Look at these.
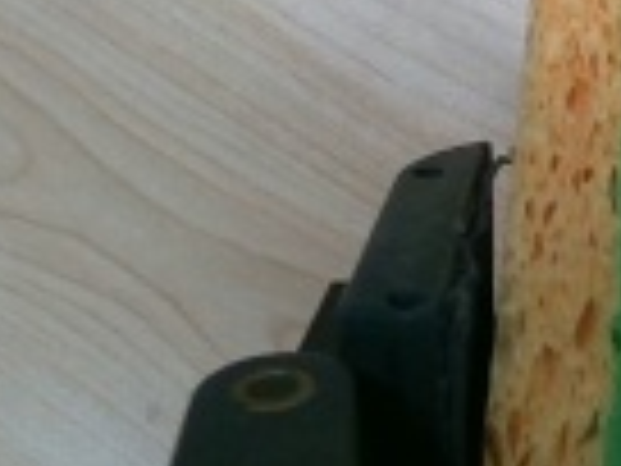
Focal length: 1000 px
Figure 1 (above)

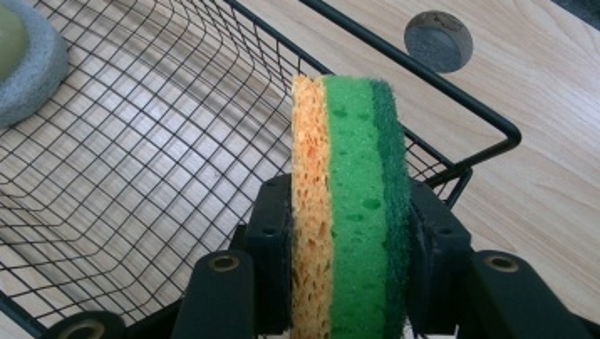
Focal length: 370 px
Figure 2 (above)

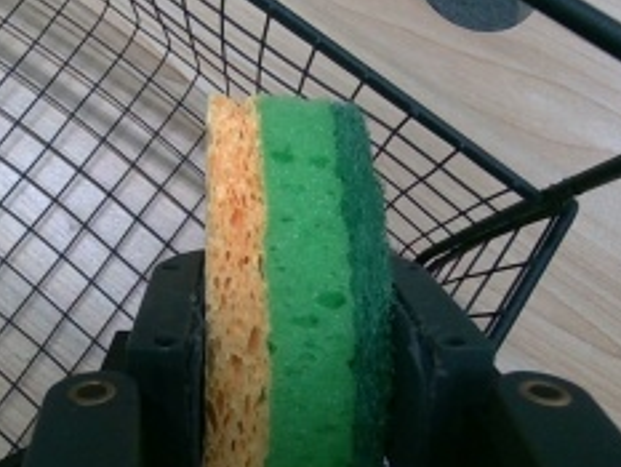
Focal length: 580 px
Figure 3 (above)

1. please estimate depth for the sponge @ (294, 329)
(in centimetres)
7.4
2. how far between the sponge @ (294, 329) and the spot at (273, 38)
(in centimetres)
15.7
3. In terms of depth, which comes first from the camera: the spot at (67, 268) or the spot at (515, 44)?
spot at (67, 268)
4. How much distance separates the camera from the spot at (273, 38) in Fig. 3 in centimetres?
20.8
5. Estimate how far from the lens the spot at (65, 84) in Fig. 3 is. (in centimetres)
18.9
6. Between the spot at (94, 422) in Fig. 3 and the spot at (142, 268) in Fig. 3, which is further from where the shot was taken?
spot at (142, 268) in Fig. 3
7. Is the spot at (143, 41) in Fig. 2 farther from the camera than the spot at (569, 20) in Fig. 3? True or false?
true
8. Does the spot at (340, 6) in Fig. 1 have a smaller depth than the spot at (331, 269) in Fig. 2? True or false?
false
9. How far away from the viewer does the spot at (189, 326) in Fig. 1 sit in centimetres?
19.1
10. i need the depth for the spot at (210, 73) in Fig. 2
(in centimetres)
23.6
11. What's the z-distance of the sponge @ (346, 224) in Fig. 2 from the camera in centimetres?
7.4
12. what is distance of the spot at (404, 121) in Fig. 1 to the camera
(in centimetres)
17.7
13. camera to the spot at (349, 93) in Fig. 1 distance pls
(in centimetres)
17.9
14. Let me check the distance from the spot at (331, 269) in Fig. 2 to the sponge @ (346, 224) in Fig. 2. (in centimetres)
1.0
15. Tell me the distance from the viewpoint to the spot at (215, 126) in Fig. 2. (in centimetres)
22.7
